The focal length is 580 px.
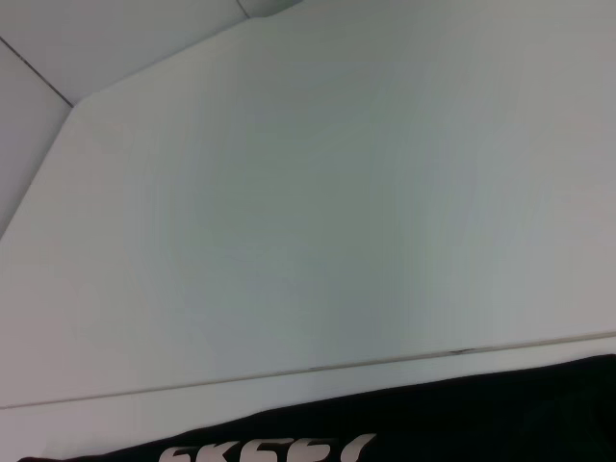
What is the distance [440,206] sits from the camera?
0.464 meters

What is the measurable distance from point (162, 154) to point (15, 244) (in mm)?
269

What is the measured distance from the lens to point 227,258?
1.860 ft

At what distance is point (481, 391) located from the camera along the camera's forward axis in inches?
13.89

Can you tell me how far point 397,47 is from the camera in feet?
2.055

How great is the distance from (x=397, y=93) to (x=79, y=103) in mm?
700

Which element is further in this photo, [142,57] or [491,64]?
[142,57]

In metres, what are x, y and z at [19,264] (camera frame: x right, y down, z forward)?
(-0.401, 0.043, 0.803)

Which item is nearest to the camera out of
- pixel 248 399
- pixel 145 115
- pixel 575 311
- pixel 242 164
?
pixel 575 311

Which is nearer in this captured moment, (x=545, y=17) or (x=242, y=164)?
(x=545, y=17)

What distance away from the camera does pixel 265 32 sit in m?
0.819

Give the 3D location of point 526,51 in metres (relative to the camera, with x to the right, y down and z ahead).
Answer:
(0.187, -0.159, 0.517)

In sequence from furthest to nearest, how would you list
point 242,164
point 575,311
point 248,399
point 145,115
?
1. point 145,115
2. point 242,164
3. point 248,399
4. point 575,311

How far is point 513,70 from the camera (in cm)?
51.2

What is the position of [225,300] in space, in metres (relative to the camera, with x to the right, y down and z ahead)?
(-0.080, 0.062, 0.533)

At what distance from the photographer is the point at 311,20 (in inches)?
30.17

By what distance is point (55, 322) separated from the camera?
0.665 meters

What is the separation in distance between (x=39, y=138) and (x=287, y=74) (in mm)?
517

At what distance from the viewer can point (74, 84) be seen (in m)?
1.022

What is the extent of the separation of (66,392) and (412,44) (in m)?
0.497

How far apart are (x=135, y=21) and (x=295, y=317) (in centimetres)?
63.1

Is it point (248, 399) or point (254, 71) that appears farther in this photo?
point (254, 71)

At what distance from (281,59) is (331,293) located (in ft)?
1.284
